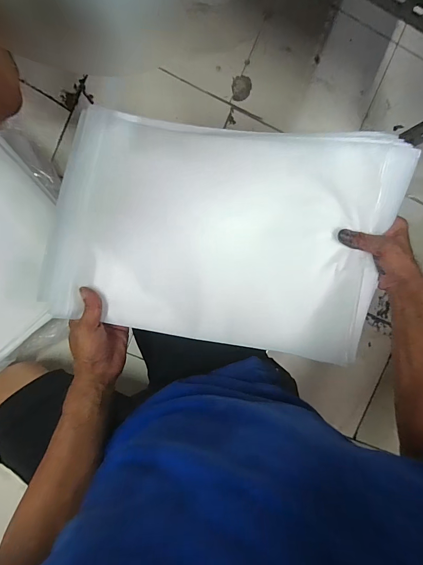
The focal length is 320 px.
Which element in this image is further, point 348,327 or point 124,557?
point 348,327

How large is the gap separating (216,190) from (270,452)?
348 millimetres

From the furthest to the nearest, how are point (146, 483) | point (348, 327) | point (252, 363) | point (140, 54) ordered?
point (140, 54) → point (252, 363) → point (348, 327) → point (146, 483)

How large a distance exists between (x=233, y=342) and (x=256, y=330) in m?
0.04

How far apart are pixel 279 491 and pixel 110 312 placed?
310mm

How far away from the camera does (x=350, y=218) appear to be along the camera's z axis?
0.44m

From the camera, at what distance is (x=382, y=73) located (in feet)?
2.40

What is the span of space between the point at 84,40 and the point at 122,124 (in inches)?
10.61

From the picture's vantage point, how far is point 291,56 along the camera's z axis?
0.71m

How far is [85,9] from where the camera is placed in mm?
560

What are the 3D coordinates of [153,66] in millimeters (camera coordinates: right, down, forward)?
(-116, -433, 650)

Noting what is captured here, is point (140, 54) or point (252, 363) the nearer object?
point (252, 363)

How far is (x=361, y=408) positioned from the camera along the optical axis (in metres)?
0.78

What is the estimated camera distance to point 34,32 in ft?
1.74

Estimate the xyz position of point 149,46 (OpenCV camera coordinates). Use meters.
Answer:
(-0.121, -0.461, 0.634)

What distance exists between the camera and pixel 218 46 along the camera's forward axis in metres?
0.69

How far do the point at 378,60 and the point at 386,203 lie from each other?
51.9cm

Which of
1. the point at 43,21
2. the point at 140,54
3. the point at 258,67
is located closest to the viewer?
the point at 43,21

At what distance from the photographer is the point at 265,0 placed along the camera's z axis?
0.69 metres

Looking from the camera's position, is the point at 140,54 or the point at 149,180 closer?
the point at 149,180

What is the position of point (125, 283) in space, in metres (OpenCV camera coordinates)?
(-0.117, 0.001, 0.435)

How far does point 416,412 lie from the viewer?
0.37m

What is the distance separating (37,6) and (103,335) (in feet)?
1.75
